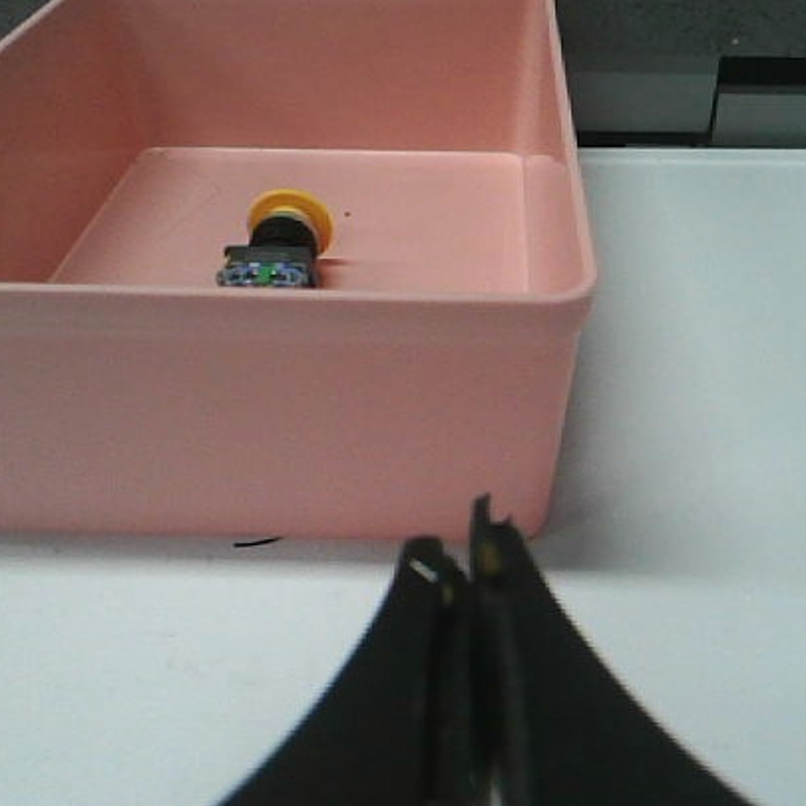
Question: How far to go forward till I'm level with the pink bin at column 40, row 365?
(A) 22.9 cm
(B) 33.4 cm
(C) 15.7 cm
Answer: C

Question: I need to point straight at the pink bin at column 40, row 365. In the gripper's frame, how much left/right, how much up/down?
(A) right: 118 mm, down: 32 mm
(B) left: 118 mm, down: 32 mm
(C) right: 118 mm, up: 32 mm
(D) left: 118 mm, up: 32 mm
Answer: B

